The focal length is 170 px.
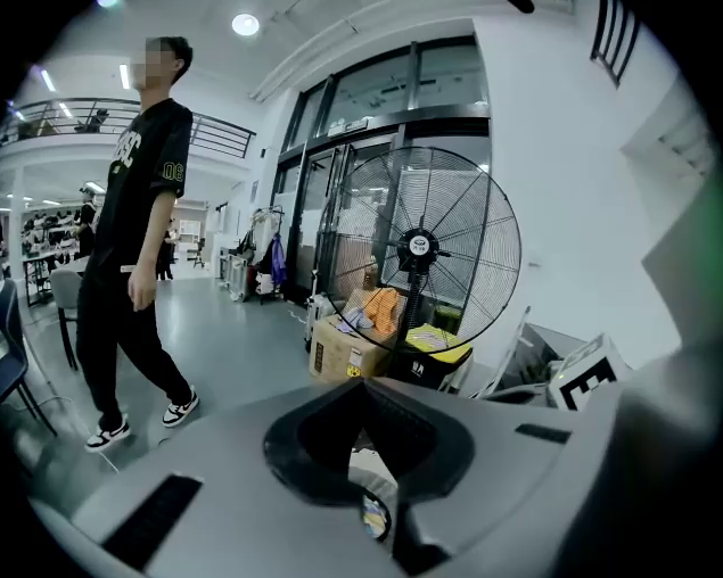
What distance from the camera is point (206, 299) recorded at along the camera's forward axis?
2.112 metres

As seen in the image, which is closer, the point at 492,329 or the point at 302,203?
the point at 492,329

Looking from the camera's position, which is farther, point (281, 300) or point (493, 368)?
point (281, 300)

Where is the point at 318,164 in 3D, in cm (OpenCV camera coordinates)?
(-66.1, -194.9, 229.0)

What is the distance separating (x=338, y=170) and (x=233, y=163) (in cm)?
286.7

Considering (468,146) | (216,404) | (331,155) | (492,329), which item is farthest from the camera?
(331,155)

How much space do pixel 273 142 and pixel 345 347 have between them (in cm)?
399.0

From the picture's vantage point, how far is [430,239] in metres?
0.594

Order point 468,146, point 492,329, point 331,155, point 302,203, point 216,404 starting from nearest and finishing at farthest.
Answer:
1. point 216,404
2. point 492,329
3. point 468,146
4. point 331,155
5. point 302,203

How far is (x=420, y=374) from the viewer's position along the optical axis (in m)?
1.041

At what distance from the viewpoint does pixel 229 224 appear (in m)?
3.396

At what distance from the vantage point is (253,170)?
293.3cm

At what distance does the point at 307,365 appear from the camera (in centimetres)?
135.8

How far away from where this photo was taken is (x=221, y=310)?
1.944m

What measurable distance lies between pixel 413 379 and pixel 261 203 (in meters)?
3.693

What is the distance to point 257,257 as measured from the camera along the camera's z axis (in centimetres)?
274.7

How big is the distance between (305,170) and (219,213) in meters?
2.738

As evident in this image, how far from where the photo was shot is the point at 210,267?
3499 millimetres

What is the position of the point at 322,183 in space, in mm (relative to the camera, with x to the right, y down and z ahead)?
(-558, -1546, 2251)

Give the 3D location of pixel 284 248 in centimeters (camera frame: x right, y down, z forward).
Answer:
(-129.5, -68.4, 269.1)

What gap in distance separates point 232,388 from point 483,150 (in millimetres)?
2915

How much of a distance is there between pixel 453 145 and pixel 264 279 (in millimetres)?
2957
